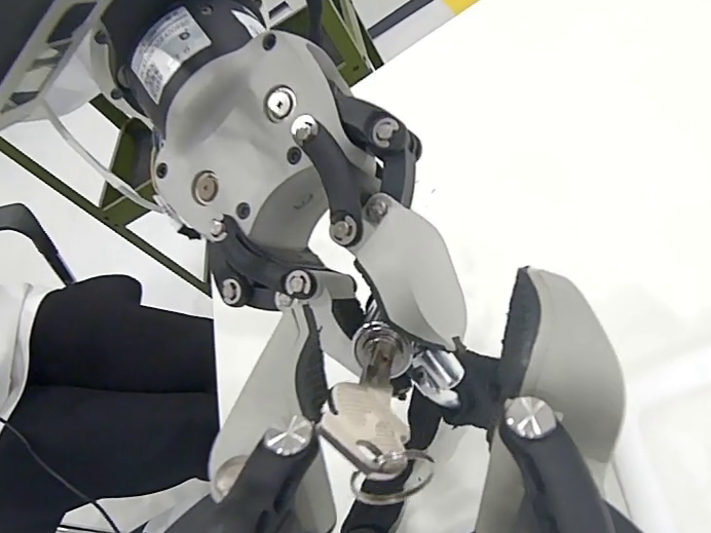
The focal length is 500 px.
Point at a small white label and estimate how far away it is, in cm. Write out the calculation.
Pixel: (162, 50)
Edges: (140, 82), (194, 21)
Span in the image = sqrt((194 - 140)^2 + (82 - 21)^2) = 81 px
True span: about 3.0 cm
Depth = focal length * true span / span in the image = 500 * 3.0 / 81 = 18.5 cm
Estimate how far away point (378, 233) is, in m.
0.152
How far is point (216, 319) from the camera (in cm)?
50.2
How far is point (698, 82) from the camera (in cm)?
36.0
